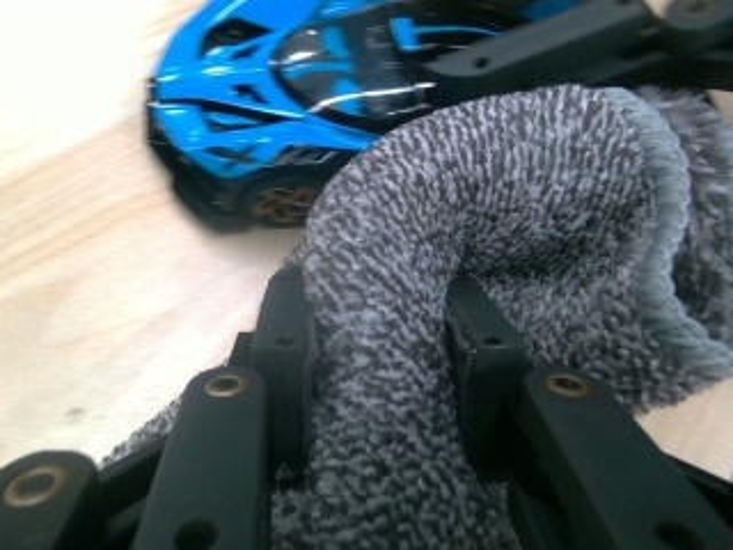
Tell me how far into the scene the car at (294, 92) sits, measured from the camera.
The depth is 12.0 centimeters.
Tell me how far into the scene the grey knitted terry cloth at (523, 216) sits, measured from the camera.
The depth is 8.2 centimeters.
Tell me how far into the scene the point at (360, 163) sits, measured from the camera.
The depth is 8.3 centimeters.
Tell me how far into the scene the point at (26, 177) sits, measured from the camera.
The depth is 11.7 centimeters.
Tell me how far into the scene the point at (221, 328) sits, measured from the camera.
The depth is 11.5 centimeters.
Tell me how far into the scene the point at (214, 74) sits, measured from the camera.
The depth is 12.1 centimeters.
